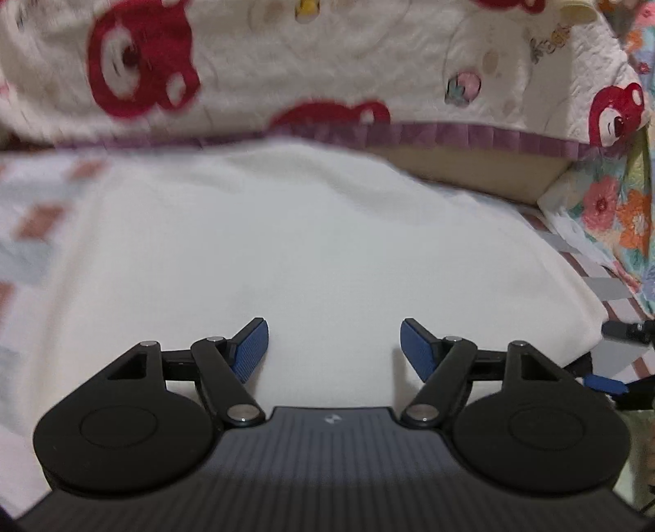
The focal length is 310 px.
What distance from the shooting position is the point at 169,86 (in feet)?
1.199

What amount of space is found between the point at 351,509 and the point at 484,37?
23.07 inches

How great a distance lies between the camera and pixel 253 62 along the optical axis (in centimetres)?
37.3

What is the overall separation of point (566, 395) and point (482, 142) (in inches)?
21.66

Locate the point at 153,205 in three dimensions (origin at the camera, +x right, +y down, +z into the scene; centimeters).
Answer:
(-16.9, -4.6, 25.6)

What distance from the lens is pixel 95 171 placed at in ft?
1.110

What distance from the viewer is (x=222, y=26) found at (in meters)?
0.326

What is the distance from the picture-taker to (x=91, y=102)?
13.63 inches

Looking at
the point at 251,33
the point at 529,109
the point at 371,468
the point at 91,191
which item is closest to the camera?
the point at 371,468

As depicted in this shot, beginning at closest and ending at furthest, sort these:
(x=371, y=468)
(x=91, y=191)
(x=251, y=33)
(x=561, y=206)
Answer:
(x=371, y=468), (x=91, y=191), (x=251, y=33), (x=561, y=206)

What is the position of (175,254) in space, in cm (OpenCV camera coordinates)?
(-12.2, 0.1, 22.0)

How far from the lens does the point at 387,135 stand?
475 millimetres

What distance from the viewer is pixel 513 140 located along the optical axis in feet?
1.607

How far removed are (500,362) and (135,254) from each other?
0.250 m

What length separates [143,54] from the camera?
322 mm

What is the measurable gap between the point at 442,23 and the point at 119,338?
0.557 metres

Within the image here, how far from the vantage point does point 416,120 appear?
46.4 centimetres

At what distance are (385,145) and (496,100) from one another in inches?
9.11

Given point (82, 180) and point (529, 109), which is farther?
point (529, 109)

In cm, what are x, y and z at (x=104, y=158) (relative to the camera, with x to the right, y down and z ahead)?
(-35.4, -14.9, 36.8)

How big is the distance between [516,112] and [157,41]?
0.622 m

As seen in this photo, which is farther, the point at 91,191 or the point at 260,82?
the point at 260,82

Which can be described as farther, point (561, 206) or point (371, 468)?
point (561, 206)
